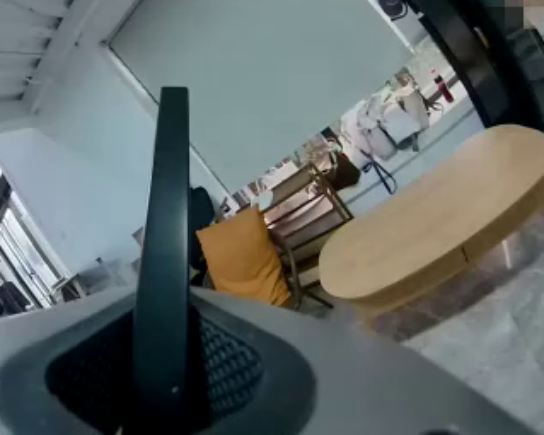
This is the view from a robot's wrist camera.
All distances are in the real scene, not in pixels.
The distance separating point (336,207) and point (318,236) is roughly 0.46 meters.
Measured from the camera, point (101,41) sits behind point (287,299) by 0.28 meters.
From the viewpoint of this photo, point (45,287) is 3.35 meters away.
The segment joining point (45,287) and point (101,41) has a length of 4.23 meters.
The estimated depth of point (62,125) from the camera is 1.77 meters.
